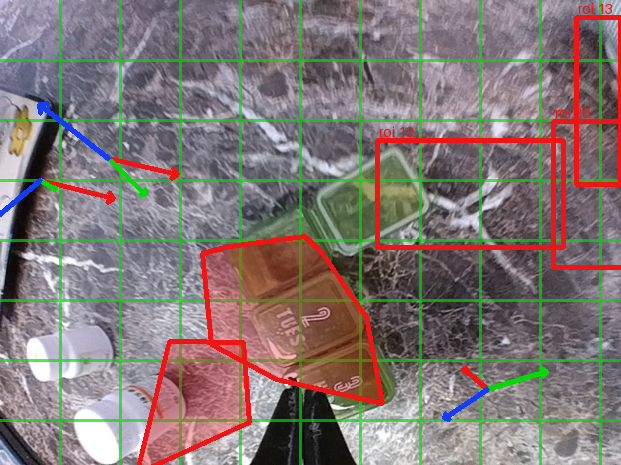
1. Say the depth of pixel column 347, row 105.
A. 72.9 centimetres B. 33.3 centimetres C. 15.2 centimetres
C. 15.2 centimetres
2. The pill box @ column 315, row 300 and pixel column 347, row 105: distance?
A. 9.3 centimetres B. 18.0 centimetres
A. 9.3 centimetres
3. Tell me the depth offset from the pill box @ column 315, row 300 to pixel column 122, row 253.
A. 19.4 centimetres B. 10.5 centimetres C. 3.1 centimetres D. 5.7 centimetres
D. 5.7 centimetres
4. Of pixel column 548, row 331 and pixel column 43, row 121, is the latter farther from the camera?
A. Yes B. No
A. Yes
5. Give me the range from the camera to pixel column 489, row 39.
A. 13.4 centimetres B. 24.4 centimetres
A. 13.4 centimetres
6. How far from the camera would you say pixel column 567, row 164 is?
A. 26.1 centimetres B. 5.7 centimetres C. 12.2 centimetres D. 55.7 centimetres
C. 12.2 centimetres
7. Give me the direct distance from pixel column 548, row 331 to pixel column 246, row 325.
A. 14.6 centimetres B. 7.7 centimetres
A. 14.6 centimetres
